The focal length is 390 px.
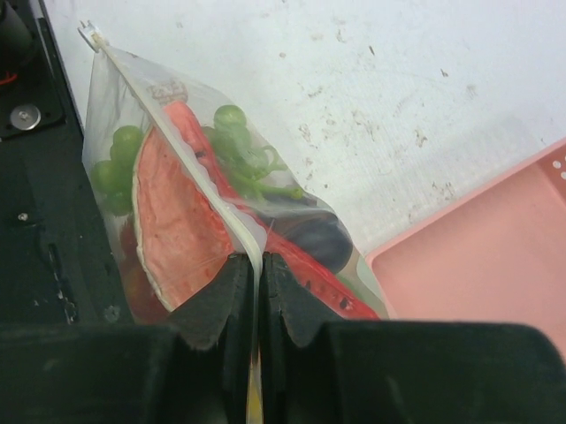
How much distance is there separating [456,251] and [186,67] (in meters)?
0.362

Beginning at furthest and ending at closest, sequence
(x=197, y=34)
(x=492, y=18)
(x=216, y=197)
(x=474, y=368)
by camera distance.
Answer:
1. (x=492, y=18)
2. (x=197, y=34)
3. (x=216, y=197)
4. (x=474, y=368)

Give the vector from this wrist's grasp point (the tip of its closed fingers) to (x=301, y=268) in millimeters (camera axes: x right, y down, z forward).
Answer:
(18, 5, 10)

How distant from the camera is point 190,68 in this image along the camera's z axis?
17.08 inches

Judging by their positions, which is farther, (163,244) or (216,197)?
(163,244)

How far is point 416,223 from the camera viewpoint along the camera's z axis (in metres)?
0.424

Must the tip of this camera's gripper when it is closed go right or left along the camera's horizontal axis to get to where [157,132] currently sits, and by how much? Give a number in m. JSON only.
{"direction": "left", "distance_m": 0.045}

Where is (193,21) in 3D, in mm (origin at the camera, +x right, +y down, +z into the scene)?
(-107, -226, 448)

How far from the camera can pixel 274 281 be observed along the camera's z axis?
0.108 m

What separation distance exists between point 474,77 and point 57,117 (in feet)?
1.592

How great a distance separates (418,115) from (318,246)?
336 millimetres

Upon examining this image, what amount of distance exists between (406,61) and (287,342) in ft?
1.562

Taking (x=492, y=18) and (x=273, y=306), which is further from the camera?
(x=492, y=18)

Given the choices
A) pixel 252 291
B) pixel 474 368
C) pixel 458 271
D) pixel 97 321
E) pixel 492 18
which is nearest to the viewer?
pixel 474 368

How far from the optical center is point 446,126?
0.456 meters

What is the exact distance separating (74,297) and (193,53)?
295 mm

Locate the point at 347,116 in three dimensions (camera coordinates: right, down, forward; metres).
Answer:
(0.073, -0.110, 0.443)

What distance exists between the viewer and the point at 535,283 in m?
0.421

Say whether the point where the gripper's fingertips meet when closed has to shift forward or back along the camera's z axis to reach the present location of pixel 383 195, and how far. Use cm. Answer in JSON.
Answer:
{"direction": "forward", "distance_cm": 27.7}

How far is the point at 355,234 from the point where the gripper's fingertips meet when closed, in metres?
0.277

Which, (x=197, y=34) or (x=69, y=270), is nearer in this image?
(x=69, y=270)

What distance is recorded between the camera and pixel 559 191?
0.445 meters

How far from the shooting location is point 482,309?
40.7 centimetres

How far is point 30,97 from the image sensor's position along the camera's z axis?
1.294ft

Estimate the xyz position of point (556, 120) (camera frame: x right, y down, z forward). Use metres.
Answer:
(0.331, -0.111, 0.477)

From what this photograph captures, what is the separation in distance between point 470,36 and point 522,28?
0.073 metres

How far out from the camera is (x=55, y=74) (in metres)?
0.409
